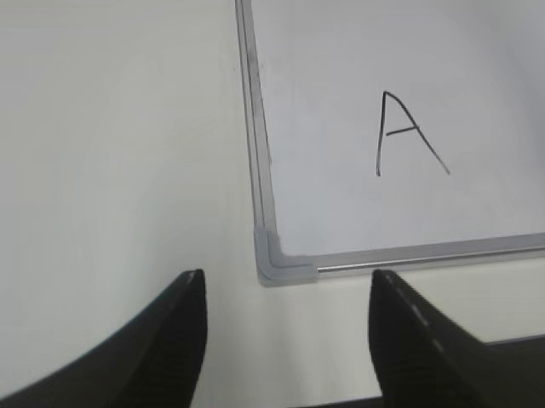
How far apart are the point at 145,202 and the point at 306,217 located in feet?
0.48

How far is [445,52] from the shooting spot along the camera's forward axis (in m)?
0.46

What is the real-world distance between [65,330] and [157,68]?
0.916 ft

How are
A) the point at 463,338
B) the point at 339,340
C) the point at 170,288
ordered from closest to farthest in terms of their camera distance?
the point at 463,338 → the point at 170,288 → the point at 339,340

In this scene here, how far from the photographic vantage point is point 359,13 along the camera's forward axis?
490 mm

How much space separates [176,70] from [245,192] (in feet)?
0.57

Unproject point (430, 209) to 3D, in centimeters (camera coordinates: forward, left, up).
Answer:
(36.3, -13.6, -1.7)

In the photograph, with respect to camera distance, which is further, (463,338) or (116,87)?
(116,87)

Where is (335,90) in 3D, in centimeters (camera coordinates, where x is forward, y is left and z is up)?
(43.4, -6.5, 10.3)

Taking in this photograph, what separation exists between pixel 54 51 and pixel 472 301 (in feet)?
1.62

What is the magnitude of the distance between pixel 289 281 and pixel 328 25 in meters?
0.30

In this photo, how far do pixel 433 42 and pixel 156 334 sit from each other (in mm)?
470

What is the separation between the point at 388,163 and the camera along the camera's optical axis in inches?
15.26

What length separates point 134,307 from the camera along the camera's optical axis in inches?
13.06

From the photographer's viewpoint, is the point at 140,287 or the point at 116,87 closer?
the point at 140,287

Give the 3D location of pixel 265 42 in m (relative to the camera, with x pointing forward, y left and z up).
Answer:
(0.472, 0.008, 0.167)

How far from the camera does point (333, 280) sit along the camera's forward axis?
0.34 meters

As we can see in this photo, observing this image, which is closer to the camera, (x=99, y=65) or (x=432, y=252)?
(x=432, y=252)

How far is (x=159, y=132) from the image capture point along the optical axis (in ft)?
1.37

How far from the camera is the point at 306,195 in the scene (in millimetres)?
374

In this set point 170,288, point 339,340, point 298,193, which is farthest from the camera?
point 298,193

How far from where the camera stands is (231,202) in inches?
14.79

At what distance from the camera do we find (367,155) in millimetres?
393
